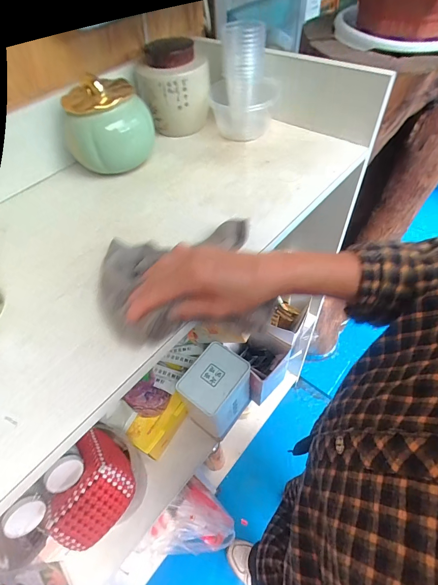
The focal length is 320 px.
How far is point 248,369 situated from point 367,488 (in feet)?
1.383

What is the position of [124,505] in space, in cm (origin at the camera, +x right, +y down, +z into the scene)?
(-14.7, 33.1, 49.0)

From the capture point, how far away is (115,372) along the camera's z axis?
30.7cm

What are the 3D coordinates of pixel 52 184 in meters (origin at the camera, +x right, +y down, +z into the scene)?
(-0.267, -0.172, 0.505)

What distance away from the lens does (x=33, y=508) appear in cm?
46.9

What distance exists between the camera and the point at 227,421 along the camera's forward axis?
0.692 meters

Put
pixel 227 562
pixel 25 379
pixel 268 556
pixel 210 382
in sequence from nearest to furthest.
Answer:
pixel 25 379 → pixel 268 556 → pixel 210 382 → pixel 227 562

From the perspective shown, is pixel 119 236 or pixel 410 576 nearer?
pixel 410 576

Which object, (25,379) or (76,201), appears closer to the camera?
(25,379)

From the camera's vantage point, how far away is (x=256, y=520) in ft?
3.579

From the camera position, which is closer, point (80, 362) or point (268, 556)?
point (80, 362)

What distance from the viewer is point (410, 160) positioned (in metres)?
0.682

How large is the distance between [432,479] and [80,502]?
47.8 centimetres

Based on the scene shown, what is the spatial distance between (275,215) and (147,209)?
18.3cm

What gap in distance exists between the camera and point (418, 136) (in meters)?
0.631

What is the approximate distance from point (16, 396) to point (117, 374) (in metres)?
0.094

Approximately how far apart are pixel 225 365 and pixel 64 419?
0.370 metres

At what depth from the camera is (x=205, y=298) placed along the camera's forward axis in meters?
0.287

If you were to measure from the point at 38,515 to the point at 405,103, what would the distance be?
2.770ft

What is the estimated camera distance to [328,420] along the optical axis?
0.309m

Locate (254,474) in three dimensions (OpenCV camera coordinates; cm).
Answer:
(13.0, 67.0, 116.3)

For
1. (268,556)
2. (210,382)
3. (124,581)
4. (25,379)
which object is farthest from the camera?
(124,581)

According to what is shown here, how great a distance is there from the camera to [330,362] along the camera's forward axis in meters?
1.390
